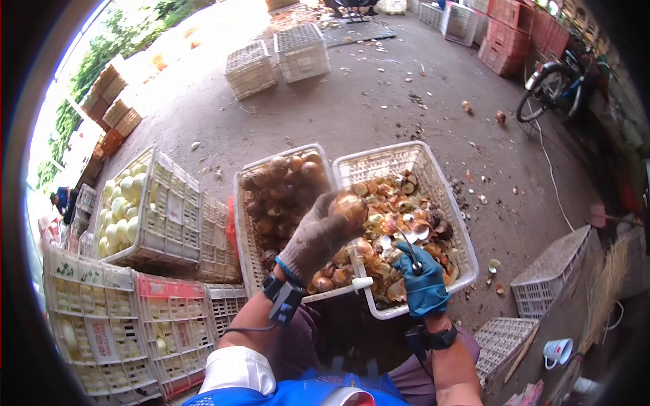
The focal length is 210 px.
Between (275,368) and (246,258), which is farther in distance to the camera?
(246,258)

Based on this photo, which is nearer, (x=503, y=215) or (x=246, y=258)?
(x=246, y=258)

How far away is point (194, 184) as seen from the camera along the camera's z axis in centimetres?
63.1

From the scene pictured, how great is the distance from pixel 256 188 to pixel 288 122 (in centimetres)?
61.0

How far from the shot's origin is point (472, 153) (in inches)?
39.59

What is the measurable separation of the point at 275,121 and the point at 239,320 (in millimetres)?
1155

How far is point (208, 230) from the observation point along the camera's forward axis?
69.2cm

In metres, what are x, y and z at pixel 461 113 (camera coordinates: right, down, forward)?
(0.776, -0.630, 1.104)

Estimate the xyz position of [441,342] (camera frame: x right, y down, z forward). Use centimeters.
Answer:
(17.2, 23.3, 28.2)

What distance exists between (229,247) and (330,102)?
3.284 feet

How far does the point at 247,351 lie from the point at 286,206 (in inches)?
22.99

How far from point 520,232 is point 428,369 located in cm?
94.1

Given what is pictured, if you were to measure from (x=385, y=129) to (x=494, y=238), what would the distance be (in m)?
0.807

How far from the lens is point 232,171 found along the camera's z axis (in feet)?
3.335

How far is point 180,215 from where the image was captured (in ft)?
1.716

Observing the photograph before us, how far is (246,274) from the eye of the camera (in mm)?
578

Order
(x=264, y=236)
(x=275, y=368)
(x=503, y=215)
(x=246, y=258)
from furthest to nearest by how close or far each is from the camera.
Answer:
1. (x=503, y=215)
2. (x=264, y=236)
3. (x=246, y=258)
4. (x=275, y=368)

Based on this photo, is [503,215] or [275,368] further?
[503,215]

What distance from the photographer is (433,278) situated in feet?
1.065

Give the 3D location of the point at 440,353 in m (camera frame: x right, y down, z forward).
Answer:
(0.176, 0.262, 0.280)

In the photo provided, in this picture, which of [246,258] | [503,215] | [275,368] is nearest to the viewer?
[275,368]

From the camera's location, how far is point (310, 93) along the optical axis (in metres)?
1.202

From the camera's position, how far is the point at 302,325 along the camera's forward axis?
40.6cm
